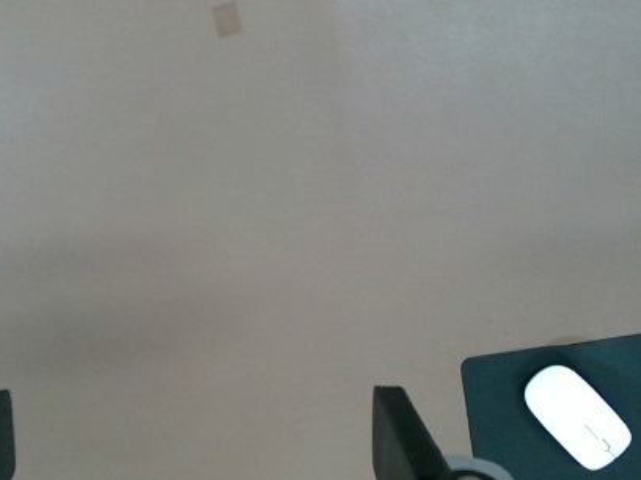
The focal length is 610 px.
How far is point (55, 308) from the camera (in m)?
0.601
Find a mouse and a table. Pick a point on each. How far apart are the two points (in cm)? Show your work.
Mouse: pixel (575, 419), depth ~ 56.3 cm
Table: pixel (186, 463), depth ~ 61.0 cm
Gap across the image ~ 37.2 cm
Depth gap = 61.0 - 56.3 = 4.7 cm
Total distance = sqrt(gap across the image**2 + depth gap**2) = sqrt(37.2**2 + 4.7**2) = 37.5 cm
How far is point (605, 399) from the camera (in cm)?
58.2
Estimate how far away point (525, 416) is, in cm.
58.7
